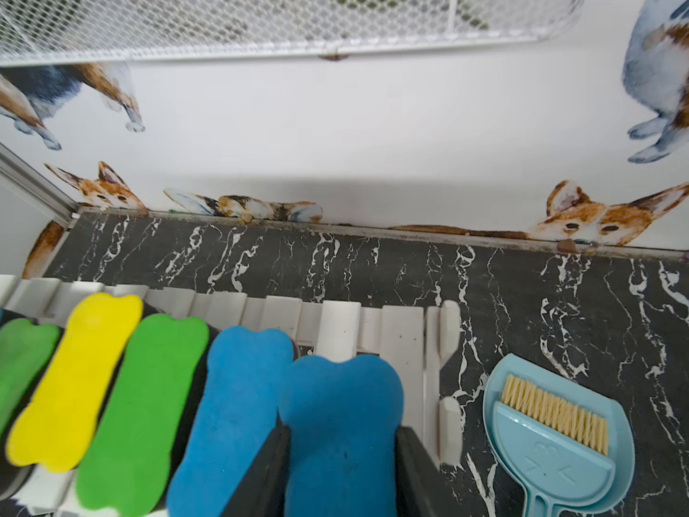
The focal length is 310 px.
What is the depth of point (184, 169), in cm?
52.0
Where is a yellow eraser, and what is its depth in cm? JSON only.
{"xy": [53, 430], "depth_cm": 13.3}
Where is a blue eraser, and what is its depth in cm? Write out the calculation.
Pixel: (327, 465)
Edge pixels: (291, 447), (394, 447)
Apparent size = 394 - 291 = 103 px
Real size ~ 2.8 cm
Distance = focal length * real size / apparent size = 310 * 2.8 / 103 = 8.4 cm
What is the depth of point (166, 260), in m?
0.552
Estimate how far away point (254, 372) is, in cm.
13.5
